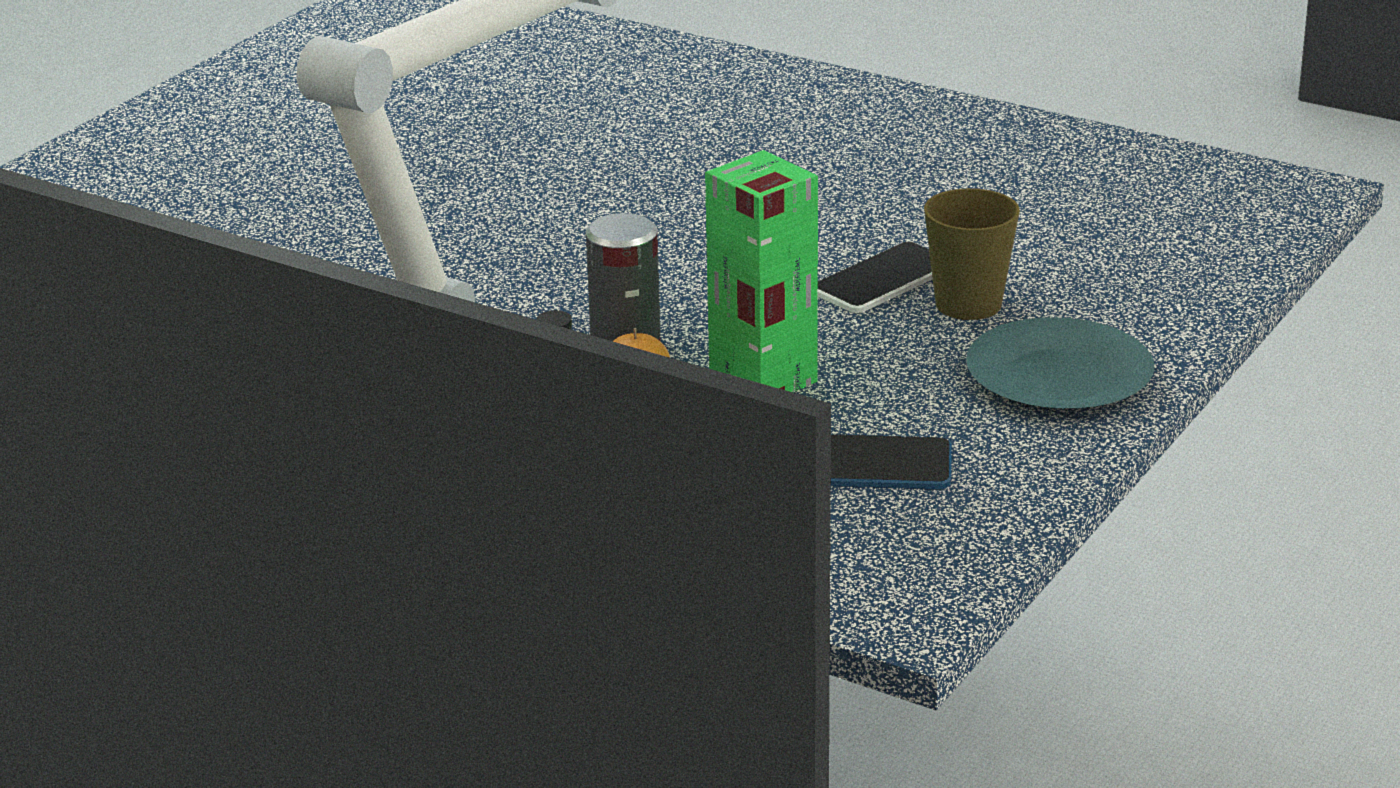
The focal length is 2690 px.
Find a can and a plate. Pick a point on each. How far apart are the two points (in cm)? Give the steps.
Can: at (623, 276), depth: about 245.6 cm
Plate: at (1060, 362), depth: about 247.3 cm
Offset across the image: about 40.9 cm
Depth offset = 247.3 - 245.6 = 1.7 cm
Distance = sqrt(offset across the image^2 + depth offset^2) = sqrt(40.9^2 + 1.7^2) = 40.9 cm
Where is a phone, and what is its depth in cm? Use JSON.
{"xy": [890, 462], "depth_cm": 231.7}
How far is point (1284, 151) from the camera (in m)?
4.58
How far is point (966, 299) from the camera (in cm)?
254.1
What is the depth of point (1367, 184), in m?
2.80
